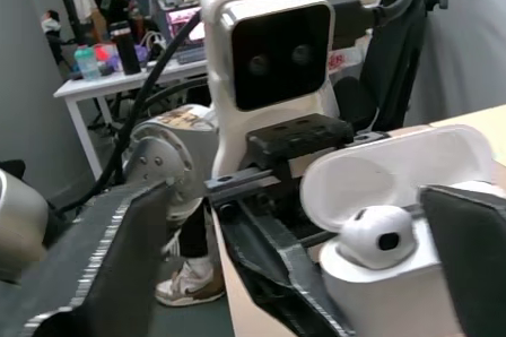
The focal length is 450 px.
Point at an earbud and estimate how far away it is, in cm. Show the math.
Pixel: (378, 235)
Edge pixels: (339, 238), (415, 238)
Apparent size = 415 - 339 = 76 px
Actual size ≈ 1.7 cm
Depth = focal length × actual size / apparent size = 450 × 1.7 / 76 = 10.1 cm
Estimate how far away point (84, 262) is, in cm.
6.5
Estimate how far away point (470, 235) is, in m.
0.084
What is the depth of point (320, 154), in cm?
16.6
